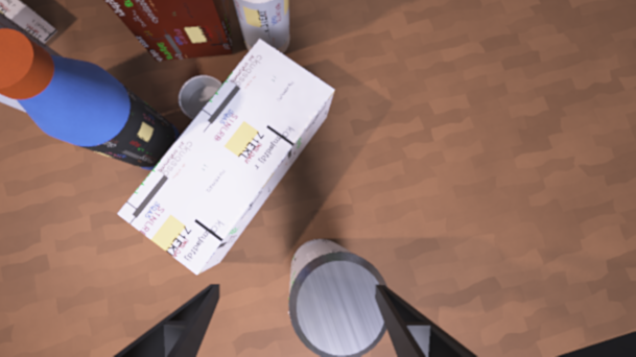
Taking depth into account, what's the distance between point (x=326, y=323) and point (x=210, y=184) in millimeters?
127

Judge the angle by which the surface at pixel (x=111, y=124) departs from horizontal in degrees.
89

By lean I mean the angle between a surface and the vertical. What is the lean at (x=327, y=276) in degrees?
90

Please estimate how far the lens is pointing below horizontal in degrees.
81

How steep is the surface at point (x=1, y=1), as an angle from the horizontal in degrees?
0

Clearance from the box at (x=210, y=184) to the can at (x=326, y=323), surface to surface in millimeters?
51

